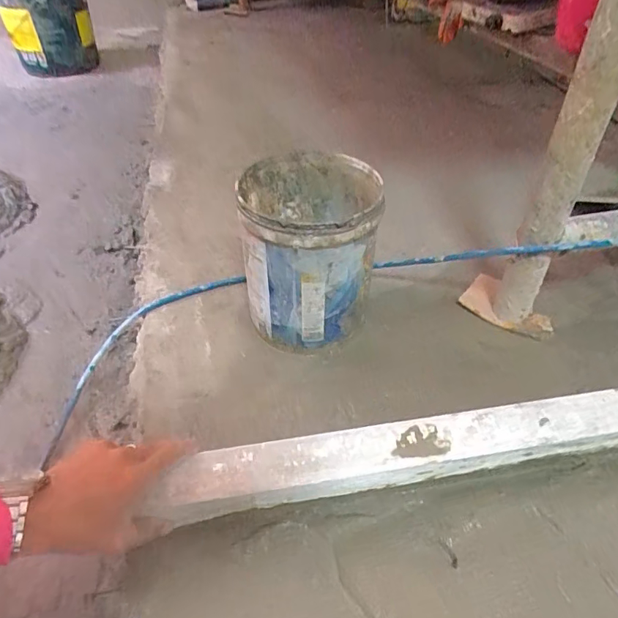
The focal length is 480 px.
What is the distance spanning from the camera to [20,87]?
1507 millimetres

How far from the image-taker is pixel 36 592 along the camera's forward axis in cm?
48.0

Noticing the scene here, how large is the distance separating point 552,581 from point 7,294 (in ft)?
2.794

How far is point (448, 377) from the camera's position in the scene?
59.7 cm

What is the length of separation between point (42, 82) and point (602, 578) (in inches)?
69.86

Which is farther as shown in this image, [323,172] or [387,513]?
[323,172]

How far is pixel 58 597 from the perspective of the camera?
18.80 inches

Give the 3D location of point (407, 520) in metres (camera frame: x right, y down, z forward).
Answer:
(0.097, 0.208, 0.468)

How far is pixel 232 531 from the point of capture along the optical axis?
45.9 cm

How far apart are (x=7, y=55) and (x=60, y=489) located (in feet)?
5.521

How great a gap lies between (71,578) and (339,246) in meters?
0.441

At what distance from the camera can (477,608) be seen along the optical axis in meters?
0.407

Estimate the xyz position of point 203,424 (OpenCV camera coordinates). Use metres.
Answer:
(-0.124, 0.136, 0.561)

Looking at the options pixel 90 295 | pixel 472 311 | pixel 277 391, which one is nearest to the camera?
pixel 277 391

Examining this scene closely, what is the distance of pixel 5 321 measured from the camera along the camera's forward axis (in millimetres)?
722

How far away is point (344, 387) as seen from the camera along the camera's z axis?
1.950 ft

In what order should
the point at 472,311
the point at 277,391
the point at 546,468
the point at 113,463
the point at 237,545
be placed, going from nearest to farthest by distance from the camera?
the point at 113,463 → the point at 237,545 → the point at 546,468 → the point at 277,391 → the point at 472,311

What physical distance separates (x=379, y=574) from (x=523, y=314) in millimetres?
403

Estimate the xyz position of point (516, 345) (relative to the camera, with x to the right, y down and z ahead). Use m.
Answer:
(0.278, 0.049, 0.638)

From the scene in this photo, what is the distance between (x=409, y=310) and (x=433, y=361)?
9.7 centimetres

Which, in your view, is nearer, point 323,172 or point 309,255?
point 309,255

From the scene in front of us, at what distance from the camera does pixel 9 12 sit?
4.307ft

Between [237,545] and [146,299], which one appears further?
[146,299]
